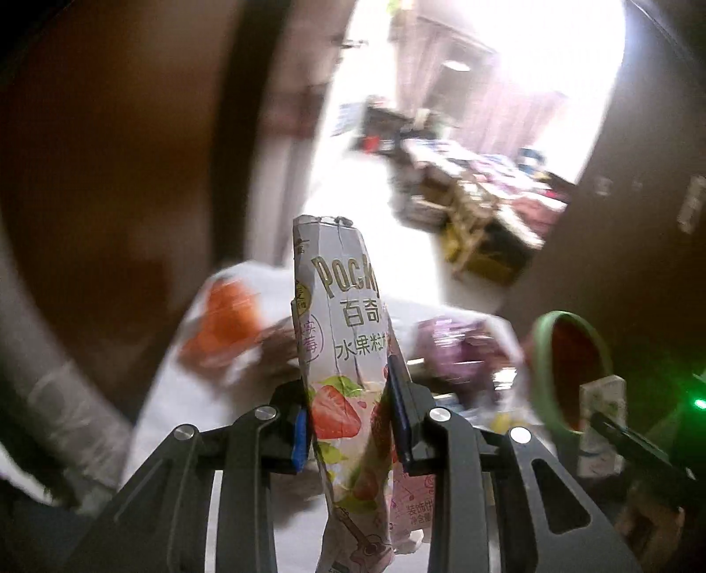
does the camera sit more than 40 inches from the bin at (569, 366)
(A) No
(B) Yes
(A) No
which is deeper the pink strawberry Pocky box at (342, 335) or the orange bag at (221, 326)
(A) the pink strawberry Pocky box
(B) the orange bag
(B) the orange bag
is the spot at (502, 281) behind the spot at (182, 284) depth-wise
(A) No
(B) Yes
(B) Yes
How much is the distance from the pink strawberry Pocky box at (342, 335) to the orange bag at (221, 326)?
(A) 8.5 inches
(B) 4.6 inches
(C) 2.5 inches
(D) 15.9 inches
(A) 8.5 inches
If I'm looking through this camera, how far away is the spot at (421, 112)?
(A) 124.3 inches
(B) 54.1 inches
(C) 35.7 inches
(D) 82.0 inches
(A) 124.3 inches
